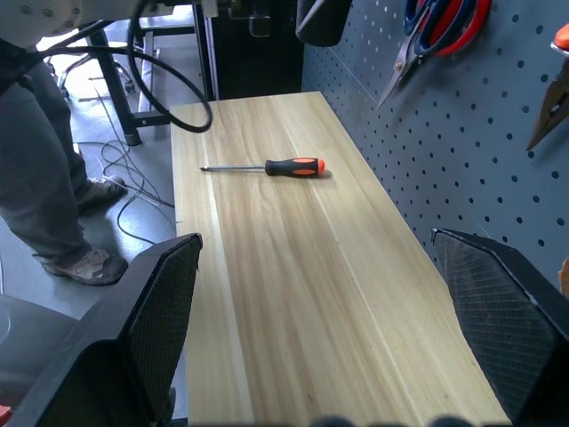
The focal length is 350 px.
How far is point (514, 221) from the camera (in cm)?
28.5
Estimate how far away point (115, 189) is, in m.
1.33
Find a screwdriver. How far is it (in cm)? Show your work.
Location: (300, 166)
Edge pixels: (201, 167), (324, 167)
Apparent size = 324 - 201 = 123 px
True size ≈ 17.8 cm
Distance from the camera = focal length · true size / apparent size = 350 · 17.8 / 123 = 50.7 cm
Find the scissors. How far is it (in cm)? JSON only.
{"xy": [433, 24], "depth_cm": 30.7}
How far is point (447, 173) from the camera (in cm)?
35.2
